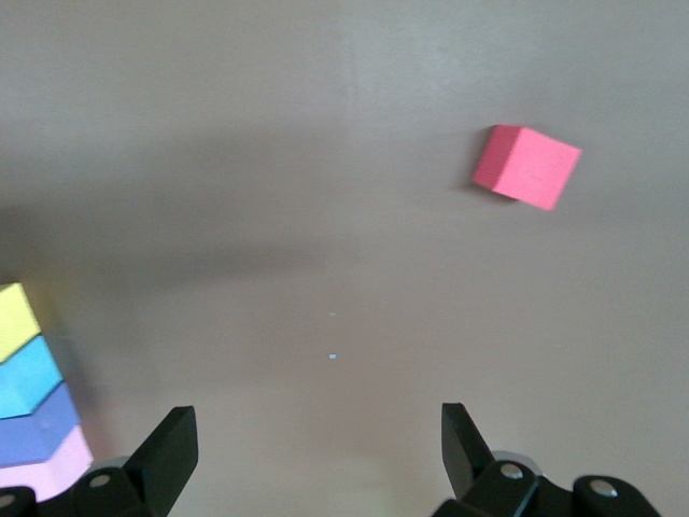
The scene depth at the red block at column 526, row 166 is 14.6 inches.
The point at column 170, row 461 has a depth from the camera of 5.0 inches.
In this image, the depth of the point at column 289, row 365 is roughly 19.5 inches.
The photo places the point at column 514, row 385 at a depth of 20.6 inches.
Measured from the camera, the point at column 518, row 164 is 14.6 inches away.
In the real scene, the point at column 170, row 461 and the red block at column 526, row 166 are separated by 14.0 inches, point to point.
The scene depth at the point at column 473, row 470 is 4.4 inches.
The camera is separated from the point at column 122, row 290 by 17.8 inches.
